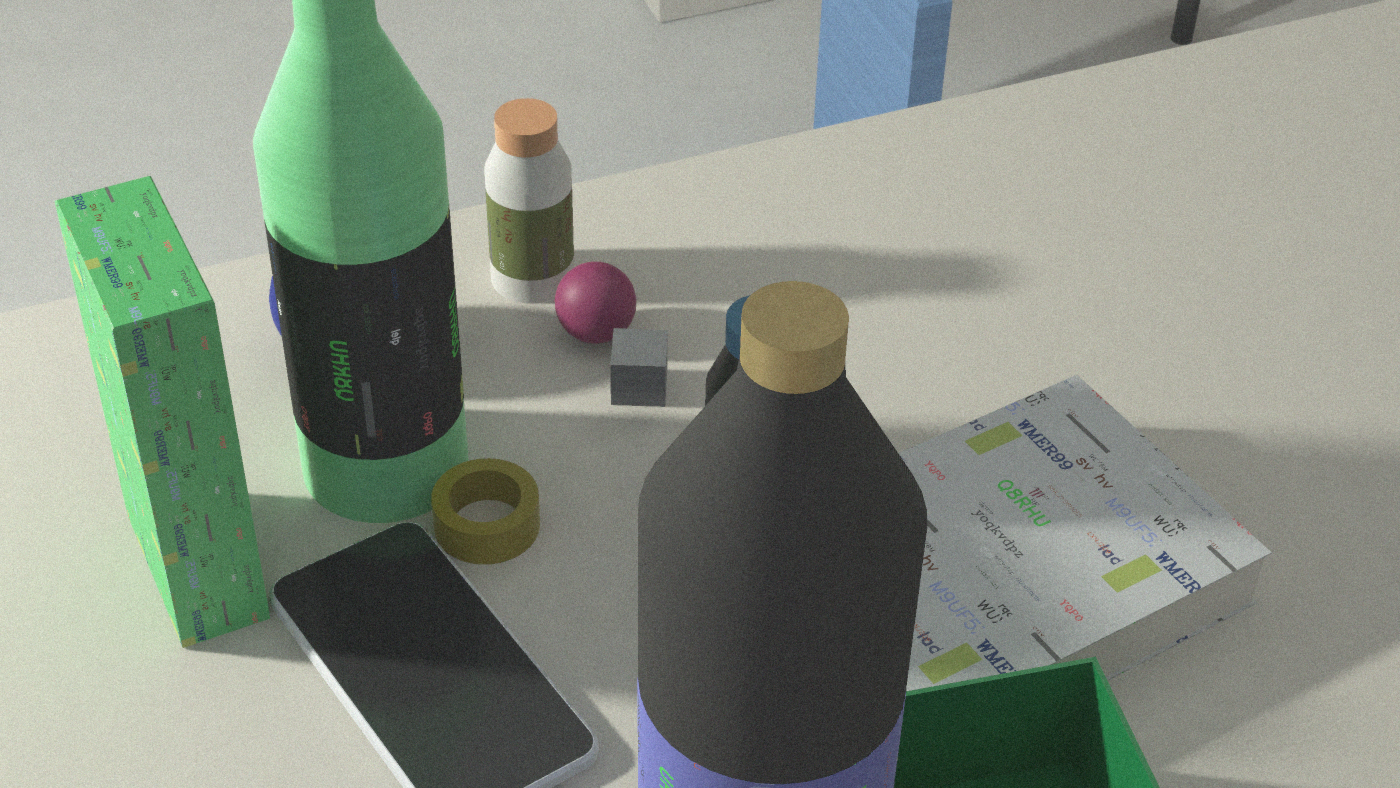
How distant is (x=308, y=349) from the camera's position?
907 mm

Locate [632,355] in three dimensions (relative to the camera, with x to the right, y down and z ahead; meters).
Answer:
(-0.032, -0.018, 1.017)

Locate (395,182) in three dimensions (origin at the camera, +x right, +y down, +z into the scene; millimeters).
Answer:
(-119, -83, 848)

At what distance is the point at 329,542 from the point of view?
3.152 ft

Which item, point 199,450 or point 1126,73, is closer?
point 199,450

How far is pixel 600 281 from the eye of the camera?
3.399ft

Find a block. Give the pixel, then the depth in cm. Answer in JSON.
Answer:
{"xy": [639, 367], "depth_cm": 101.2}

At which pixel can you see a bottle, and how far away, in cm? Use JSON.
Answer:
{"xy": [778, 571], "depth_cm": 62.1}

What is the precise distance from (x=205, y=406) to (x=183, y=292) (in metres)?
0.051

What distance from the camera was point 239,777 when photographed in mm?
866

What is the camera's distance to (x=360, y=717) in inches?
34.64

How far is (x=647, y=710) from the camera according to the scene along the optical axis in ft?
2.282

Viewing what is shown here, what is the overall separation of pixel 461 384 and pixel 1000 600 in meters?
0.255

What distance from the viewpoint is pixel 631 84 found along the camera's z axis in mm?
2717

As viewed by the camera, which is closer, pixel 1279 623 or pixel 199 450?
pixel 199 450

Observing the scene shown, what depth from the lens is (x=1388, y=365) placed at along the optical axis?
106.0 cm

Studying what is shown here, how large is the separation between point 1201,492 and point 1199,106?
1.131 ft

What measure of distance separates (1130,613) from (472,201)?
1730 mm

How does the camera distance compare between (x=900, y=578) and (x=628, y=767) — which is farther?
(x=628, y=767)
